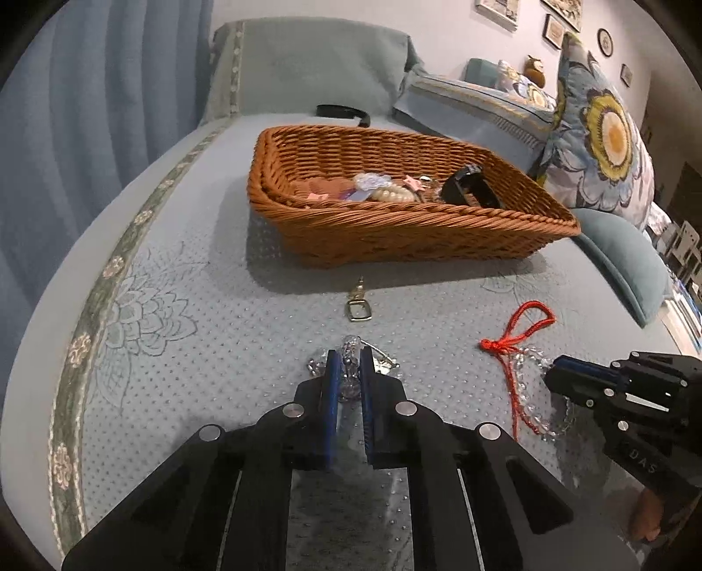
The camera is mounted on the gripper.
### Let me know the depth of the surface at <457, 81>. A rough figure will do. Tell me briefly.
Close to 652mm.

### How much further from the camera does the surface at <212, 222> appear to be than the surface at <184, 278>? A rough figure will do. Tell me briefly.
51mm behind.

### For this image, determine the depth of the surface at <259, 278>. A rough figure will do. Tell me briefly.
172mm, roughly.

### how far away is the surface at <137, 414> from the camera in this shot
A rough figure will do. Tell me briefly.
95mm.

